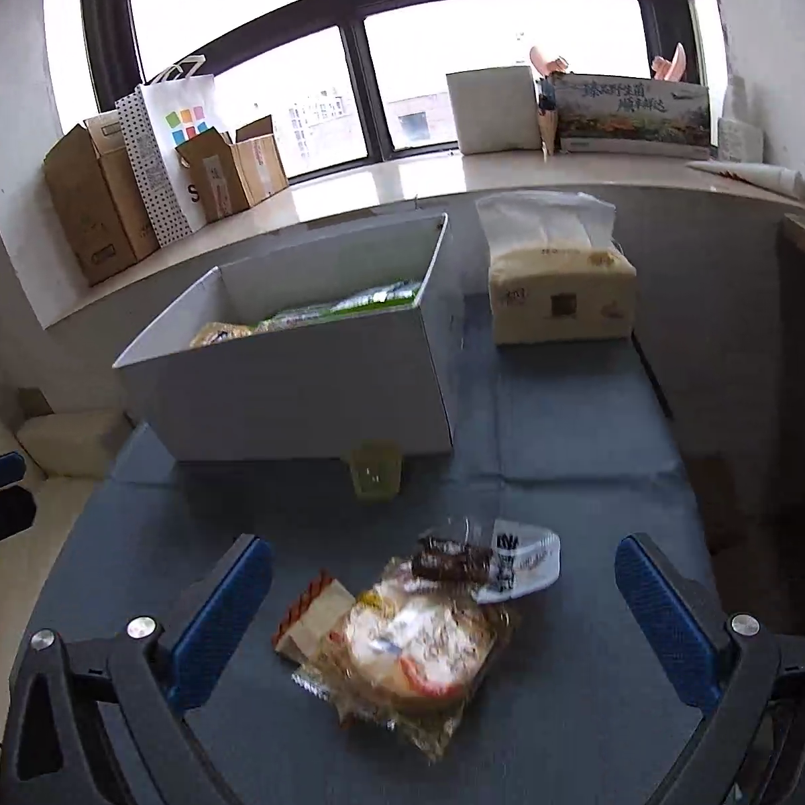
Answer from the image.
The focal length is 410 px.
<question>Which lies at a shorter distance from the camera: the orange-edged packet at <307, 617> or the small yellowish cup at <374, 469>?</question>
<answer>The orange-edged packet</answer>
<question>Which has more distance from the camera: the tissue pack at <562, 292> or the blue counter at <582, 439>?</question>
<answer>The tissue pack</answer>
<question>Report the point-to-point distance between the orange-edged packet at <307, 617> and the dark-filled wrapper at <483, 558>. (Unit: inches) No need to be exact.</question>
<answer>4 inches</answer>
<question>Quick one: is the small yellowish cup at <374, 469> under 0.9 inches wide?</question>
<answer>No</answer>
